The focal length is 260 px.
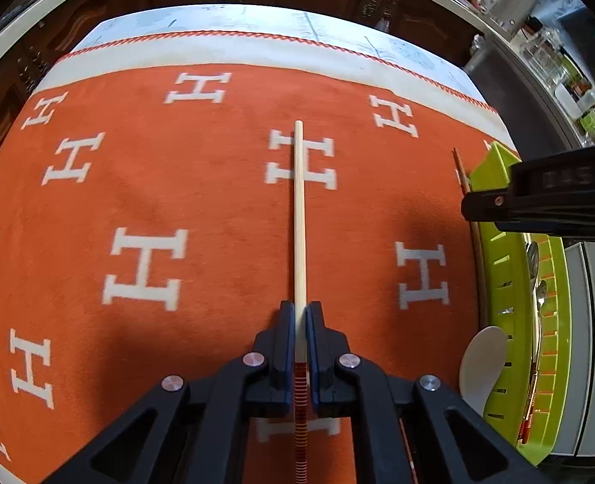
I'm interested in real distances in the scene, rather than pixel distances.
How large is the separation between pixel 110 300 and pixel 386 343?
0.158 meters

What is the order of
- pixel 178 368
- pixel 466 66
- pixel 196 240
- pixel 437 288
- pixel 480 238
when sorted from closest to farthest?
1. pixel 178 368
2. pixel 196 240
3. pixel 437 288
4. pixel 480 238
5. pixel 466 66

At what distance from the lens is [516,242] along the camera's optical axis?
0.142m

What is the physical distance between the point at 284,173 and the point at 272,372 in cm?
12.0

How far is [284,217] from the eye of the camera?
149 millimetres

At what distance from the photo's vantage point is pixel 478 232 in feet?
0.595

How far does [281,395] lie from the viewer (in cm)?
6.6

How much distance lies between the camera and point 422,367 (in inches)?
5.40

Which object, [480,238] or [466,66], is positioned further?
[466,66]

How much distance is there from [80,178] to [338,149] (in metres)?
0.184

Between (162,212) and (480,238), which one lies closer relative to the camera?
(162,212)

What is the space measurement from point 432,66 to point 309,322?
16.54 inches

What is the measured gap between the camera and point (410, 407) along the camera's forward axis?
60 mm

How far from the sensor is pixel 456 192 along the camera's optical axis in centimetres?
19.5

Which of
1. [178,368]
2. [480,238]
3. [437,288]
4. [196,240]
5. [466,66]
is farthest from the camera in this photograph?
[466,66]

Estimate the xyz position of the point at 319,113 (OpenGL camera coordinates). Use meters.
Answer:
(0.017, 0.100, -0.185)

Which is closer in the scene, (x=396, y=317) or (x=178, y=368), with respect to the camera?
(x=178, y=368)

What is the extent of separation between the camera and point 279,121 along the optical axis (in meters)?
0.173

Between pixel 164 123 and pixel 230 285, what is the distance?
4.89 inches

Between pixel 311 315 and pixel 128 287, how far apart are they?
9.7 cm

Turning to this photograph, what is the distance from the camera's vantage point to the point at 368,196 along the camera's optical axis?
168 millimetres

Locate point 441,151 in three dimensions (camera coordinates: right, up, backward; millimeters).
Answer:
(137, 86, -208)

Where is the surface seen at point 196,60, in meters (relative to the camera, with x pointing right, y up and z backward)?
(-0.092, 0.167, -0.182)
